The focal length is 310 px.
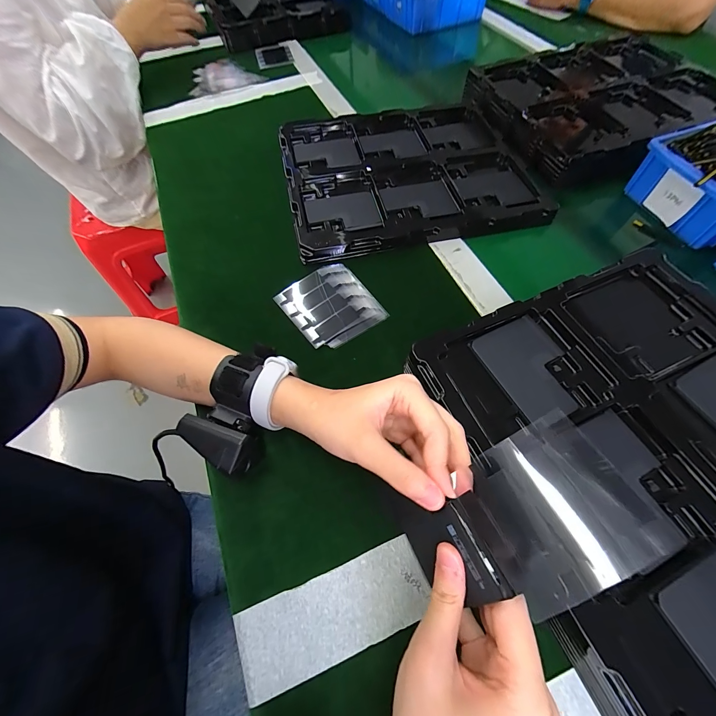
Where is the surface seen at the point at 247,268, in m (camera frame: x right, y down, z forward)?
(-0.137, -0.111, 0.390)

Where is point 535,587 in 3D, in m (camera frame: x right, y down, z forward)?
(0.084, 0.108, 0.148)

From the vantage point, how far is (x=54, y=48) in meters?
0.50

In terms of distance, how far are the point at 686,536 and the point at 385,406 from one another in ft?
0.71

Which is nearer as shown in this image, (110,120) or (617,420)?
(617,420)

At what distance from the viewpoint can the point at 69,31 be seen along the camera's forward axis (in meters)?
0.50

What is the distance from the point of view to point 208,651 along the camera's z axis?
13.15 inches

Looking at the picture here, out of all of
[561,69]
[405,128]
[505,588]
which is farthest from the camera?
[561,69]

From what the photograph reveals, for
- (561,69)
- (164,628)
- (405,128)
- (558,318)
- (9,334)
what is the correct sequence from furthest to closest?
1. (561,69)
2. (405,128)
3. (164,628)
4. (558,318)
5. (9,334)

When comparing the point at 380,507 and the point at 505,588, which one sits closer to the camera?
the point at 505,588

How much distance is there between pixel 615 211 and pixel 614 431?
15.07 inches

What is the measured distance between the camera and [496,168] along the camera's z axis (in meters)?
0.46

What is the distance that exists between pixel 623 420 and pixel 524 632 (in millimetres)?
180

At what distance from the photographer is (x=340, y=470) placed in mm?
269

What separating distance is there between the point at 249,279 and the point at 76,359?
0.19 meters

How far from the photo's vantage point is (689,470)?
0.23m

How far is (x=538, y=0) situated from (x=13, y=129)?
1.17 metres

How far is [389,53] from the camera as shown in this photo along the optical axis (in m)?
0.85

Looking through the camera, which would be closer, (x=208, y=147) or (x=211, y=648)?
(x=211, y=648)

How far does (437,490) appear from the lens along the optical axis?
0.18m

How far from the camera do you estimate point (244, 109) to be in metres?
0.57

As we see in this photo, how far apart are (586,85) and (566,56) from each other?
6.3 centimetres

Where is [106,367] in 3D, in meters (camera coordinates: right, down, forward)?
(-0.223, 0.008, 0.279)
